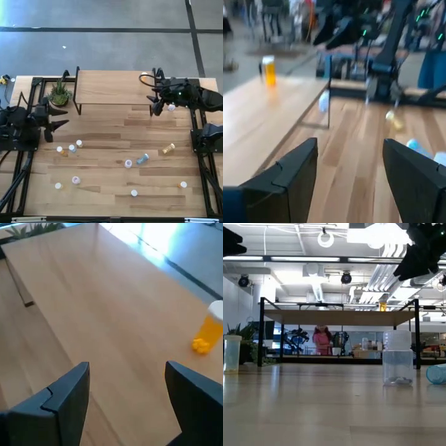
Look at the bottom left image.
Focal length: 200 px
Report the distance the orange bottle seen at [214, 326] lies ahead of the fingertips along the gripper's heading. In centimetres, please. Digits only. 8.6
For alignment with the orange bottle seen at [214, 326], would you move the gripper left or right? right
